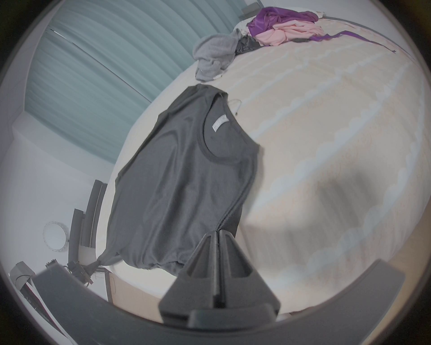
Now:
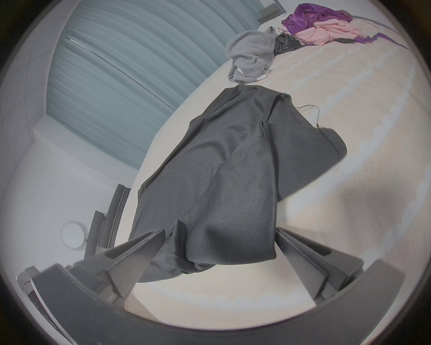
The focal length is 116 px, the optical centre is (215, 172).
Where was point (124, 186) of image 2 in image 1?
[101, 182]
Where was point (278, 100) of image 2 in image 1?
[217, 96]
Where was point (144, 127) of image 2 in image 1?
[121, 120]
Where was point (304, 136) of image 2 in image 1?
[225, 121]
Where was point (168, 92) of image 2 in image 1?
[145, 85]
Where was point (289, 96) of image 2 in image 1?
[226, 93]
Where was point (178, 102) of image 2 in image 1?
[155, 94]
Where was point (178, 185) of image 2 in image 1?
[147, 167]
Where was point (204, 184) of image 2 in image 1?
[163, 162]
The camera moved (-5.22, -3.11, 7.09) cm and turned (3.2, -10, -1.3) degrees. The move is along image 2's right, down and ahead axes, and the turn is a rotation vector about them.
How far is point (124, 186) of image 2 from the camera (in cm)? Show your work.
Match in image 1: (101, 182)
Lens distortion: too large to triangulate
Estimated depth ≈ 193.8 cm
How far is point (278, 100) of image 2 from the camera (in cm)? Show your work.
Match in image 1: (217, 96)
Lens distortion: too large to triangulate
Estimated depth ≈ 15.6 cm
